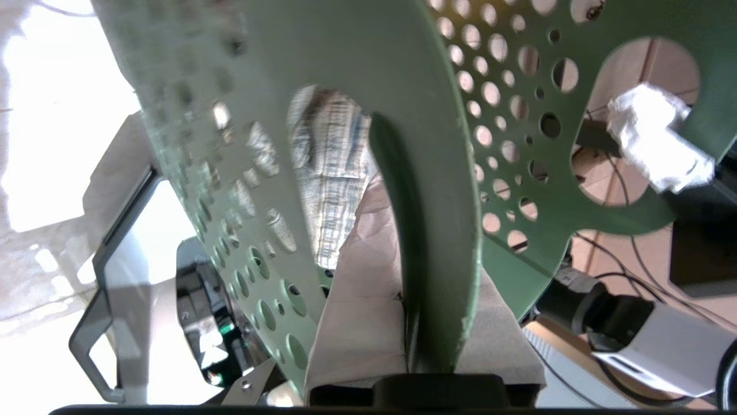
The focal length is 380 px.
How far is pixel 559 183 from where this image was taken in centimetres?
22.7

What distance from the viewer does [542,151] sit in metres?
0.222

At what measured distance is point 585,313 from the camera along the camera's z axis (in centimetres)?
47.3
